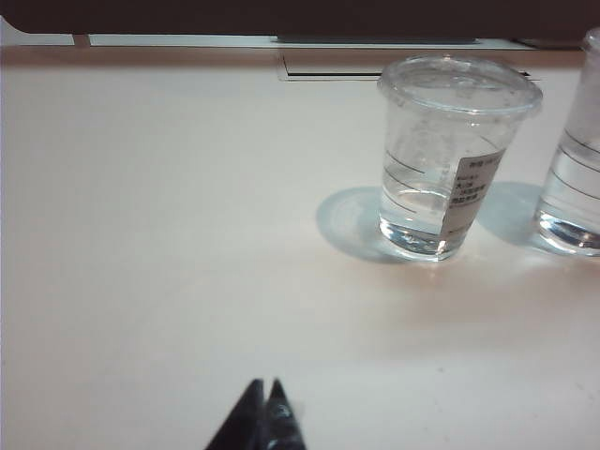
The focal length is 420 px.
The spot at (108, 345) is 0 mm above the work surface.
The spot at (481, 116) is 118 mm above the work surface.
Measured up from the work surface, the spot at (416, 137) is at 98 mm.
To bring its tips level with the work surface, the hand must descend 122 mm.
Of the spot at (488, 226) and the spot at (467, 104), the spot at (488, 226) is lower.
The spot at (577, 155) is 76 mm above the work surface.
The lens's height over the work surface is 211 mm.
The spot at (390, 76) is 124 mm above the work surface.
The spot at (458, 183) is 71 mm above the work surface.
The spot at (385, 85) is 121 mm above the work surface.
